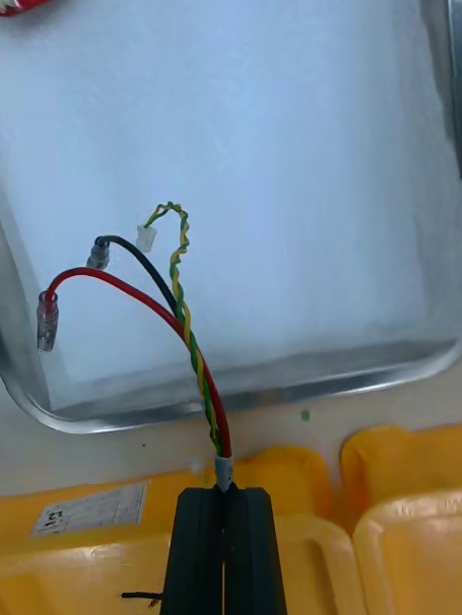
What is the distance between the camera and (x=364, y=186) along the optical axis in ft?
0.670

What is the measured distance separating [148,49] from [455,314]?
20.3 cm

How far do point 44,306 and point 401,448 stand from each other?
0.226 metres

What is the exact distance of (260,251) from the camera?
0.712ft

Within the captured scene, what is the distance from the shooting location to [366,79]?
0.622 ft

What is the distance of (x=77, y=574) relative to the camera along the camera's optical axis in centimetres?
30.6

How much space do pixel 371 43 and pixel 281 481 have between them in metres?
0.235

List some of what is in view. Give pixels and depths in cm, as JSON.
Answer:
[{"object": "metal tray", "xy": [244, 397], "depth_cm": 22.4}]

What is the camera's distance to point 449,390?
241mm

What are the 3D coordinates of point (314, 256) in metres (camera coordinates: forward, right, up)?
(0.217, 0.045, 0.028)

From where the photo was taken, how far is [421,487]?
8.01 inches

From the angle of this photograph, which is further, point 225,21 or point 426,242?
point 426,242

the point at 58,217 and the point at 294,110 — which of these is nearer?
the point at 294,110

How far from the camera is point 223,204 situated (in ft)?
0.690

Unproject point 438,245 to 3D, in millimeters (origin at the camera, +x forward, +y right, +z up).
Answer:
(211, 109, 33)

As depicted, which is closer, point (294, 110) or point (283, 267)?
point (294, 110)

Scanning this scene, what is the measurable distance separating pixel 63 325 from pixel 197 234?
9.9 cm

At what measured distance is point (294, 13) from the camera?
0.183 metres
